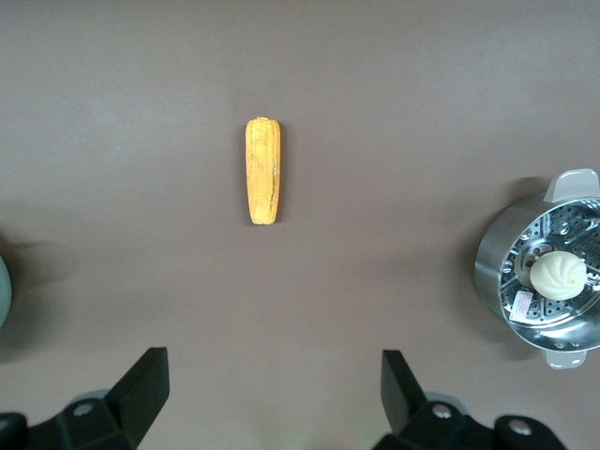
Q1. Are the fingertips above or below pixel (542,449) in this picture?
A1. In the picture, the fingertips are above pixel (542,449).

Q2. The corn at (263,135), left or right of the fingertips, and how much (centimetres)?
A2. Should be 4.0 centimetres to the left.

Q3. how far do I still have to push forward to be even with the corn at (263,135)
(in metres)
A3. Looks like 0.362 metres.

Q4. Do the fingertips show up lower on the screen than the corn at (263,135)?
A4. Yes.

